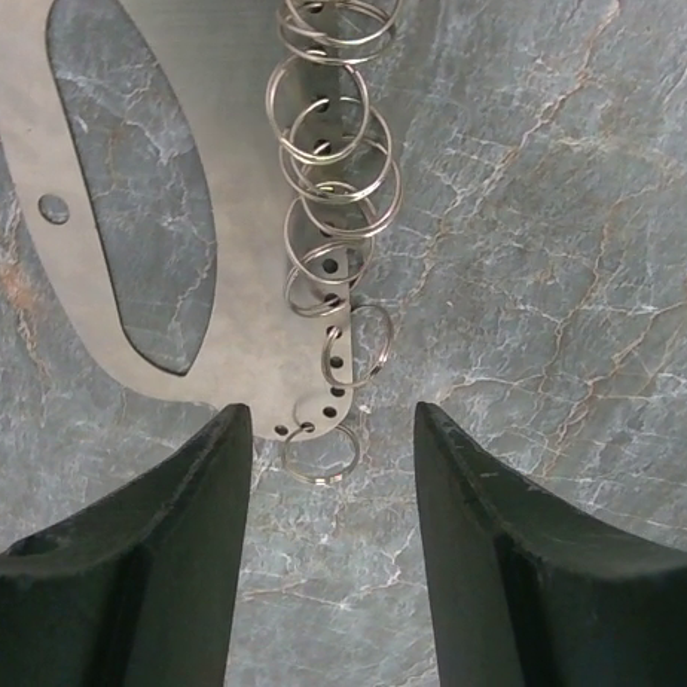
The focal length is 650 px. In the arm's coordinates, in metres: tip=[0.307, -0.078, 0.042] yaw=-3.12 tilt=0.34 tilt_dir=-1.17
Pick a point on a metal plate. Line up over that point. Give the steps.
Metal plate: at (204, 14)
Where the gripper would land: (345, 341)
Gap right in the picture ~ -0.029 m
Gap up in the picture ~ 0.080 m
Picture right, in the arm's axes = (cos(yaw), sin(yaw)) = (cos(-3.12), sin(-3.12)) = (-1.000, -0.022)
Picture up, in the arm's axes = (-sin(yaw), cos(yaw)) = (0.022, -1.000)
Move = gap right * picture right + gap up * picture up = -0.029 * (-1.000, -0.022) + 0.080 * (0.022, -1.000) = (0.031, -0.079) m
New position = tip + move = (0.307, -0.078) + (0.031, -0.079) = (0.338, -0.157) m
Length of the move = sqrt(0.031**2 + (-0.079)**2) = 0.085 m
Already lined up (within 0.02 m)? 0.085 >= 0.02, so no
